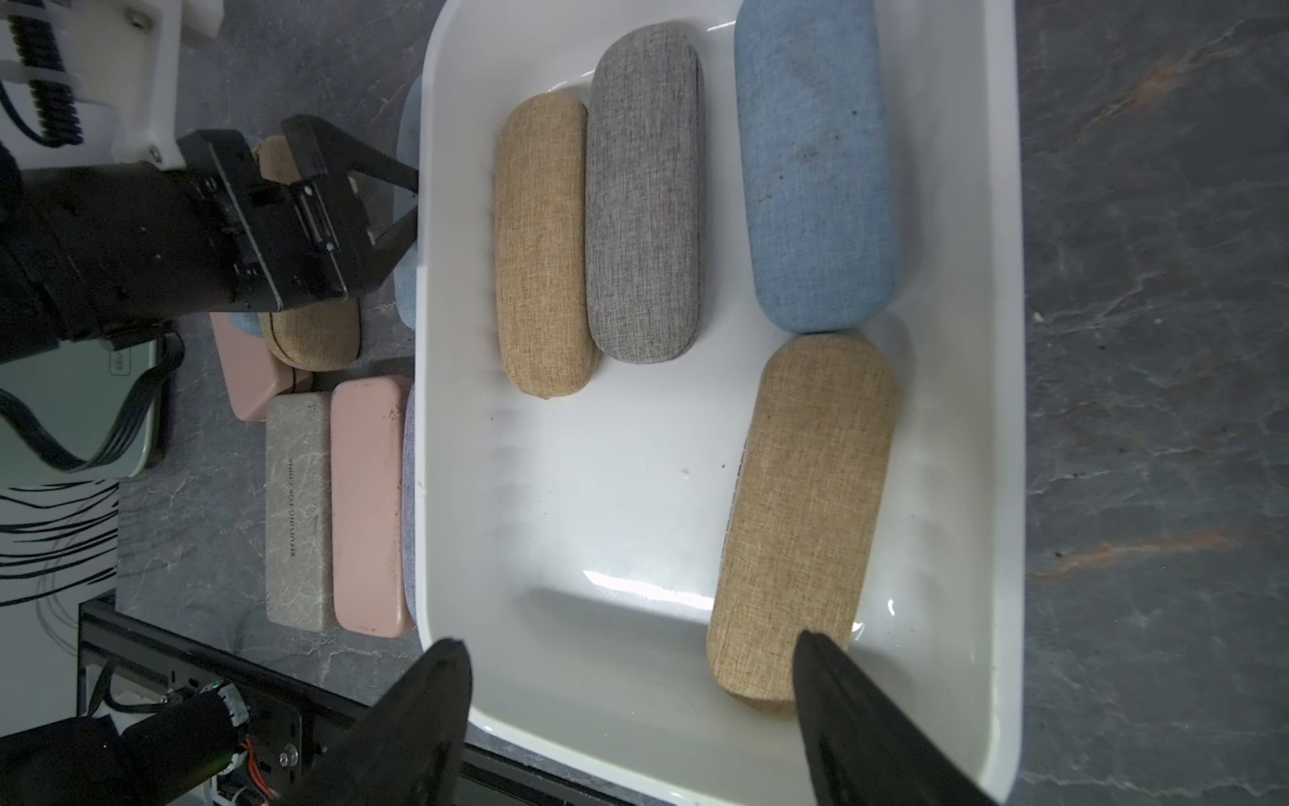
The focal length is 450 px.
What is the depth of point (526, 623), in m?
0.266
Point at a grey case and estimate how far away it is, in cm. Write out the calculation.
Location: (646, 166)
Edges: (586, 192), (704, 194)
Size in the image = √((704 − 586)² + (194 − 192)²) = 118 px
Physical size ≈ 6.0 cm
Depth = focal length × physical size ÷ size in the image = 450 × 6.0 ÷ 118 = 22.9 cm
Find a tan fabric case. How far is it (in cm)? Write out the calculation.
Location: (812, 474)
Edges: (763, 709), (842, 334)
Size in the image = √((842 − 763)² + (709 − 334)²) = 383 px
Physical size ≈ 15.8 cm
Depth = focal length × physical size ÷ size in the image = 450 × 15.8 ÷ 383 = 18.6 cm
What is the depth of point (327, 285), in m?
0.204
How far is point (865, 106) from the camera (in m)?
0.186
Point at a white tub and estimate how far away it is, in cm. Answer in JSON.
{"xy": [575, 496], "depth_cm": 27.3}
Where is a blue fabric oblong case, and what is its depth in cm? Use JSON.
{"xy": [812, 132], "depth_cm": 19.3}
